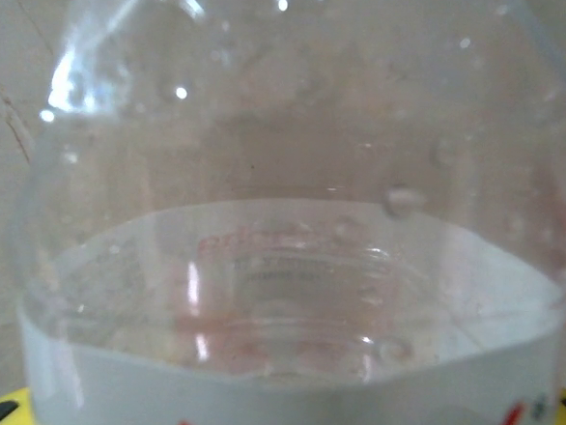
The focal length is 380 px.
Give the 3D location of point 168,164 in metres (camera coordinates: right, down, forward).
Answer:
(-0.030, -0.012, 0.099)

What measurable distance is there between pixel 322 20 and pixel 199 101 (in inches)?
1.45

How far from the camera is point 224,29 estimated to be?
0.308ft

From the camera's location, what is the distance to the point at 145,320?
4.03 inches

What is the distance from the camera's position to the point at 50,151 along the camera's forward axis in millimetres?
98

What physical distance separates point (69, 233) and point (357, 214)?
0.256 ft

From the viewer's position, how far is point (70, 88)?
3.76 inches

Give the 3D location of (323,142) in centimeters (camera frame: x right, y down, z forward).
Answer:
(1.1, -1.9, 10.1)

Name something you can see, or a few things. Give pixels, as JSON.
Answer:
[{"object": "clear white-labelled bottle", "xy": [285, 275]}]

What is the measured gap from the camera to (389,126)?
0.10m

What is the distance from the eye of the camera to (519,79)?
0.333ft

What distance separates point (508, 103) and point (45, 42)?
122 millimetres

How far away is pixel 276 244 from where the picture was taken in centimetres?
10.4

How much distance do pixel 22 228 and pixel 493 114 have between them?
13.0 centimetres

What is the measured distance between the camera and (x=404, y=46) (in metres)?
0.10
